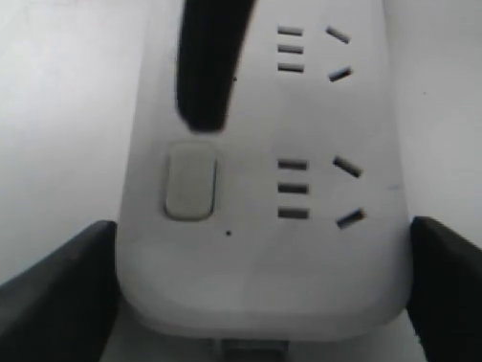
In the tool frame, the power strip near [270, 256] is offset from the fingertips by 1 mm to the right, 15 mm up and 15 mm back.
